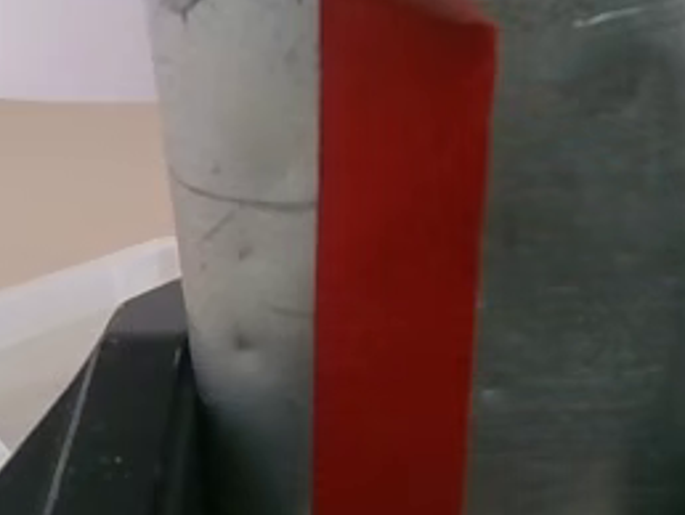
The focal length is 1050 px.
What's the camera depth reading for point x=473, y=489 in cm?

approx. 6.6 cm

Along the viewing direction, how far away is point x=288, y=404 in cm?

approx. 6.7 cm

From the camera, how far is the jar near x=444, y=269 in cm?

approx. 6.1 cm

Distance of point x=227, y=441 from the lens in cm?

approx. 7.1 cm

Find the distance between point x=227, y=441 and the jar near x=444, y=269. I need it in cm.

approx. 2.1 cm

